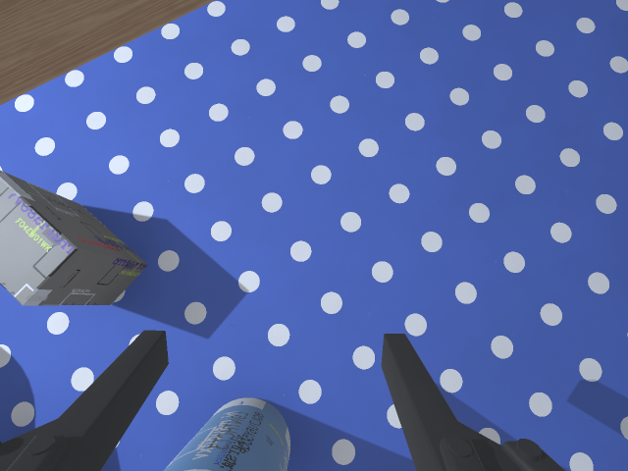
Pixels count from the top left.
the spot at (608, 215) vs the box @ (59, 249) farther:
the spot at (608, 215)
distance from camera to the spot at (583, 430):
0.21 m
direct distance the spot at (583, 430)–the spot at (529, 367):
0.05 m
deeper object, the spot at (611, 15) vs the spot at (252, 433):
the spot at (611, 15)
